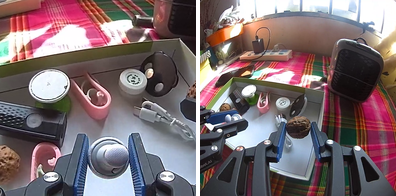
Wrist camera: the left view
would the dark round case at pixel <159, 72> be more than 0.6 inches across
Answer yes or no. Yes
Please report the distance between the lens and the white round cap at pixel <131, 82>. Report lengths in inches. Digits only. 7.1
depth of the black box-shaped gadget at pixel <27, 121>
Report lengths in inches. Digits only. 5.5
